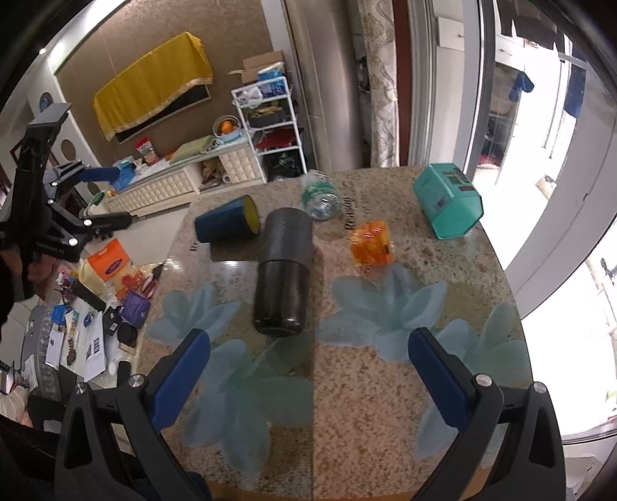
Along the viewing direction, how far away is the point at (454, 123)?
111.4 centimetres.
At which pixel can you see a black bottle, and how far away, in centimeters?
(284, 271), 29.9 centimetres
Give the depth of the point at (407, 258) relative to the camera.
35.7 centimetres.
